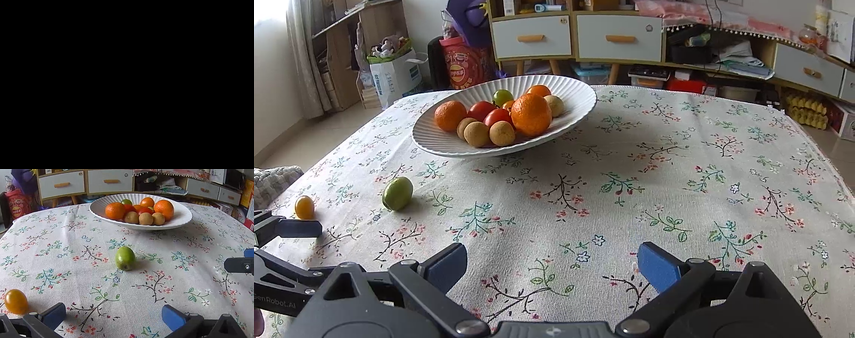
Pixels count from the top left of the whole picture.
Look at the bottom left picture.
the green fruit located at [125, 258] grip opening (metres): 0.03
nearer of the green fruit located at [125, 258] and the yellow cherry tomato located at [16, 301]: yellow cherry tomato
